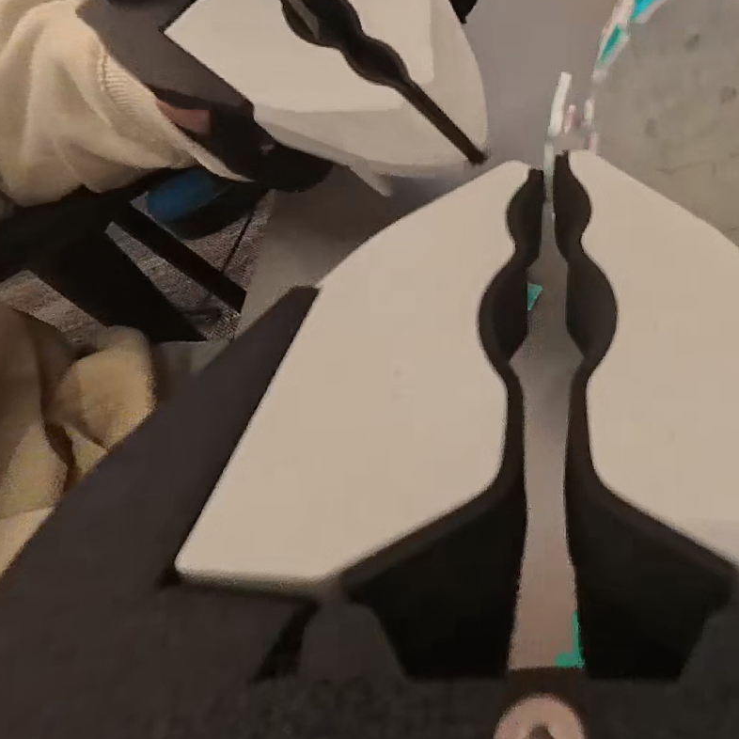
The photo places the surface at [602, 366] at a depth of 81 mm.
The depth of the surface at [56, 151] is 438 mm.
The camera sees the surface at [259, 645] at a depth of 67 mm.
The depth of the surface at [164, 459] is 82 mm.
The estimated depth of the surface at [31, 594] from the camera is 75 mm.
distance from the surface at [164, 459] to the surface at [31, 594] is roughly 14 mm
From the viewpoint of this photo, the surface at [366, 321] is 92 mm away.
